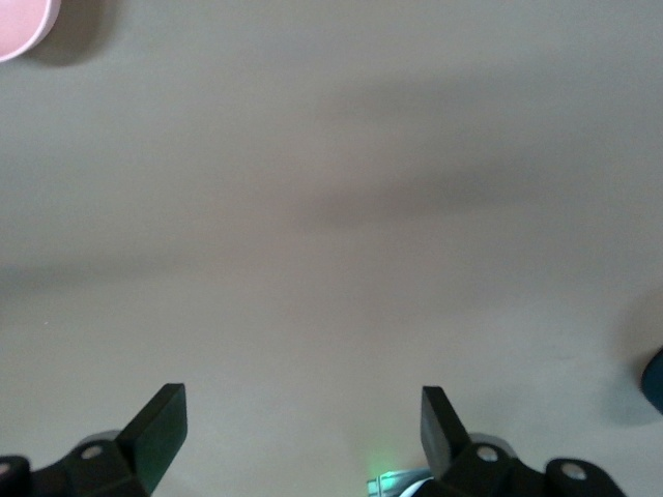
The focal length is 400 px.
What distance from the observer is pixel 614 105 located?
41.0cm

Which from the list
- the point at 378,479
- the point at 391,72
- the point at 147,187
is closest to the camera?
the point at 391,72

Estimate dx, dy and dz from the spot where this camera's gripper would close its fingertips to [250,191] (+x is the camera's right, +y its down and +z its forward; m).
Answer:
(-0.075, -0.120, 0.246)

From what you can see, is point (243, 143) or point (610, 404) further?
point (610, 404)

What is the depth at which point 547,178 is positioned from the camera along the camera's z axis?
1.441 ft

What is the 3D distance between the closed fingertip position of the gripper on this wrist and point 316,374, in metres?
0.384

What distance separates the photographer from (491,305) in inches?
20.14

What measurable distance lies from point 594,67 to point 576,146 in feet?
0.253

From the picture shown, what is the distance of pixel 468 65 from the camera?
377 mm

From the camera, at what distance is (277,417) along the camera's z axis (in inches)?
22.11

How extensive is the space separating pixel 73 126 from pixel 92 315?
0.212m

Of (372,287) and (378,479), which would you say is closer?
(372,287)

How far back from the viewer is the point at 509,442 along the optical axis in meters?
0.647

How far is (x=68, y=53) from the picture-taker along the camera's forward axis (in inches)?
13.32

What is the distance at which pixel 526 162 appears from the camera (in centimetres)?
42.8

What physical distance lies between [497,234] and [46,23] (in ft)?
1.504

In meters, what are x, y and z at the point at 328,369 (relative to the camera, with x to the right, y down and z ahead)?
(-0.007, 0.158, 0.531)

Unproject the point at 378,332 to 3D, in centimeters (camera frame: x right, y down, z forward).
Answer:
(5.7, 10.6, 51.2)

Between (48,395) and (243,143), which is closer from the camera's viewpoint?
(243,143)

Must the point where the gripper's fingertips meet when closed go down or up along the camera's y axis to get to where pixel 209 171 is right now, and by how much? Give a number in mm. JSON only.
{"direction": "up", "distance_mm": 138}

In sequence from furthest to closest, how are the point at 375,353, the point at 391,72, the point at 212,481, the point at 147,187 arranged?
the point at 212,481, the point at 375,353, the point at 147,187, the point at 391,72

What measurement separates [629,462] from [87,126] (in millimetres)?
963

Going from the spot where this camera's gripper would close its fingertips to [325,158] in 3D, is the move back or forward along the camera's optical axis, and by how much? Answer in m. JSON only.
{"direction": "forward", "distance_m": 0.240}

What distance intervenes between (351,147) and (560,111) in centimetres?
21.8

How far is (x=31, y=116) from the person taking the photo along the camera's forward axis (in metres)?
0.357

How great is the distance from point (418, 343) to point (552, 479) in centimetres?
44.2

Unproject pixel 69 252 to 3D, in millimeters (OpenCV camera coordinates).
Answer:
(-278, 2, 418)
